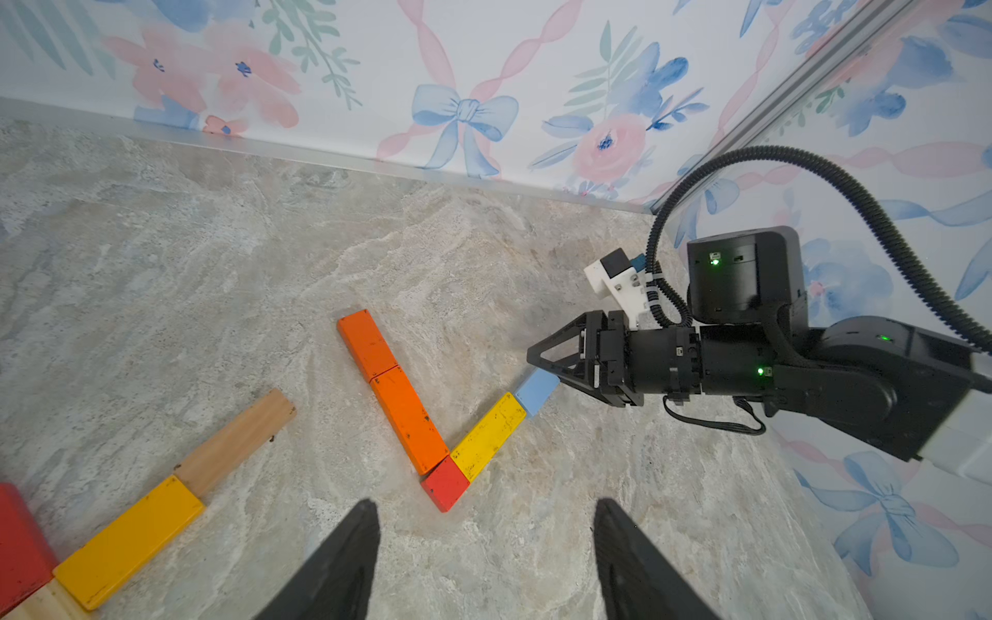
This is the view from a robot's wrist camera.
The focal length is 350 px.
<question>can u tell if the wooden bar located at x=235, y=440 is left or right of gripper</question>
<answer>left</answer>
<question>State the lateral offset of the red square with respect to the gripper tips.</question>
<answer>left: 38 millimeters</answer>
<question>What lateral offset separates the yellow bar located at x=127, y=539 from the gripper's fingertips?</question>
<answer>left: 212 millimeters</answer>
<question>Up or down, and how much, to bring the fingers in line with the yellow bar located at x=127, y=539 in the wrist camera picture?</question>
<answer>down: 113 millimeters</answer>
